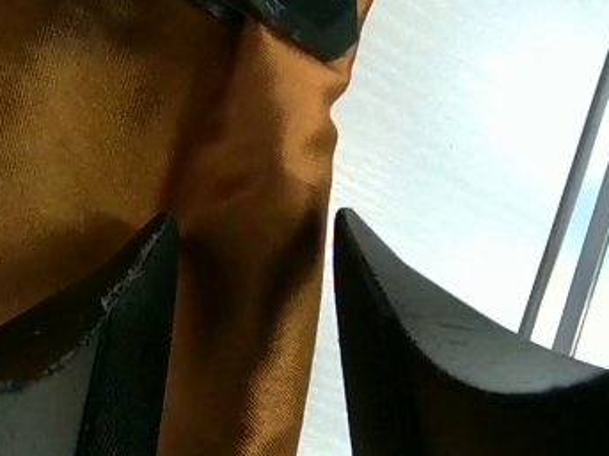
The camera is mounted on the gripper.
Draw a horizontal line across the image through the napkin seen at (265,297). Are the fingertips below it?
No.
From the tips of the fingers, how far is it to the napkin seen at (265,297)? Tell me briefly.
Right now, the napkin seen at (265,297) is 0.6 inches from the gripper tips.
